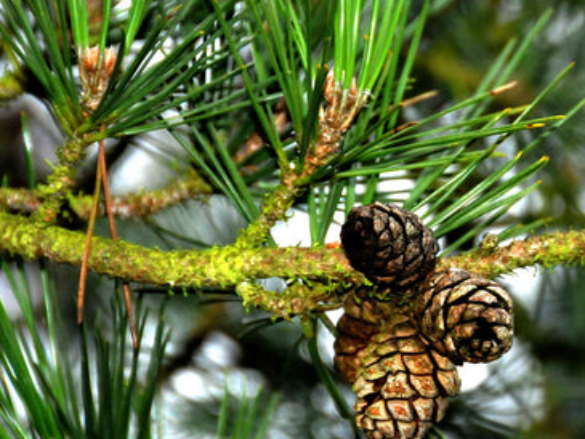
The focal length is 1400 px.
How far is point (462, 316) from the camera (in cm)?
43.5
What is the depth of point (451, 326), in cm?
43.9
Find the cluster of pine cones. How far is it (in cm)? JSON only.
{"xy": [409, 326], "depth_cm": 47.6}
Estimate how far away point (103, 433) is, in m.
0.44
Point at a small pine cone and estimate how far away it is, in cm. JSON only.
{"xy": [401, 385], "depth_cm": 46.8}
